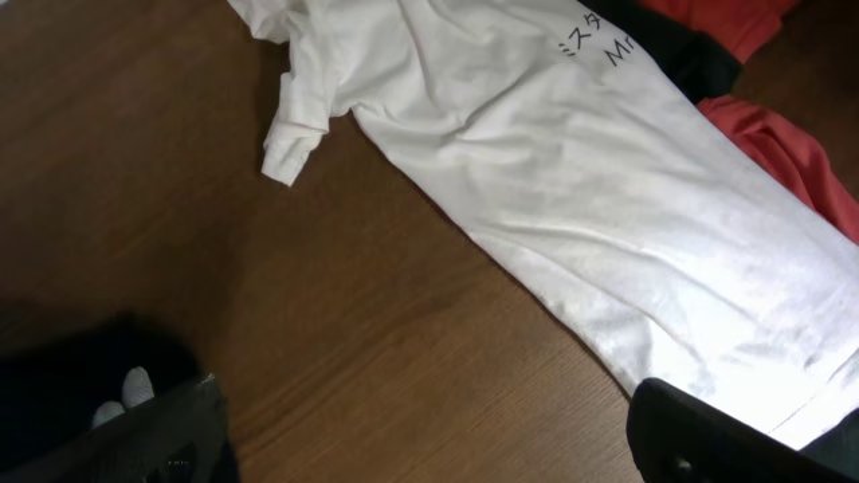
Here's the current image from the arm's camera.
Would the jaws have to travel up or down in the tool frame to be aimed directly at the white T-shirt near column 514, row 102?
up
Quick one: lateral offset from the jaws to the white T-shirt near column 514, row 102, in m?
right: 0.061 metres
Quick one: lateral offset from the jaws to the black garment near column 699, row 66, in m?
right: 0.198 metres
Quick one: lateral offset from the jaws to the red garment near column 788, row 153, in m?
right: 0.258 metres
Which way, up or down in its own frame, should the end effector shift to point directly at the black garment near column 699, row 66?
up
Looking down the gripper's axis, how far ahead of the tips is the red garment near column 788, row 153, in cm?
23.6 centimetres
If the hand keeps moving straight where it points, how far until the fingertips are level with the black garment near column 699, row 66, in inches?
10.6 inches
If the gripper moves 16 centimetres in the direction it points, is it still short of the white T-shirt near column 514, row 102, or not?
yes
